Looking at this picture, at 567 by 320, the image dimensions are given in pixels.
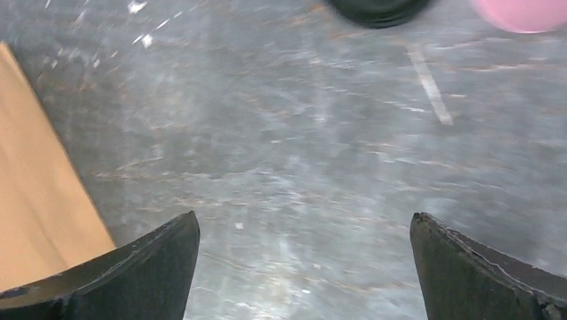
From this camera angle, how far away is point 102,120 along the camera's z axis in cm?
31.0

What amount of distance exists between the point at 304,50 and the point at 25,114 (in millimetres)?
206

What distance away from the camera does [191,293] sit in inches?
12.80

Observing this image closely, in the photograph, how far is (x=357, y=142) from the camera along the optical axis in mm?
307

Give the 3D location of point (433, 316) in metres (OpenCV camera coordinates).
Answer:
(0.048, 0.050, 0.118)

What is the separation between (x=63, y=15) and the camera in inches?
11.88

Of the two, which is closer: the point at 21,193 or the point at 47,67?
the point at 21,193

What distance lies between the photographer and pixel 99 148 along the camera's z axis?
0.31 m

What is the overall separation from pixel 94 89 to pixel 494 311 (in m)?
0.31

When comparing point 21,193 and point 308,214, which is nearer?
point 21,193

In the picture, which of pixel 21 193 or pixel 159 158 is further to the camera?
pixel 159 158

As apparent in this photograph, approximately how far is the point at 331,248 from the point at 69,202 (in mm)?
203

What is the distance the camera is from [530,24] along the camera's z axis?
0.28 metres

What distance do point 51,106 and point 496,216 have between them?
1.207ft

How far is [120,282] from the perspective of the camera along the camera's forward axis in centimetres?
8.8

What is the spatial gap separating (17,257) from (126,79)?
0.15 meters

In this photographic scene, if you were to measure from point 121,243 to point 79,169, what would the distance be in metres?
0.07

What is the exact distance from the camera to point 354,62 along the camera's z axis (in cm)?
30.0

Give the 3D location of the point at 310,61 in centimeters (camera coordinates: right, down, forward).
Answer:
(2.1, -7.6, 30.1)

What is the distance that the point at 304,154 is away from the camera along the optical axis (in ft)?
1.01

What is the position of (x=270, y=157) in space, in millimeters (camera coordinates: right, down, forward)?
(-10, -2, 310)
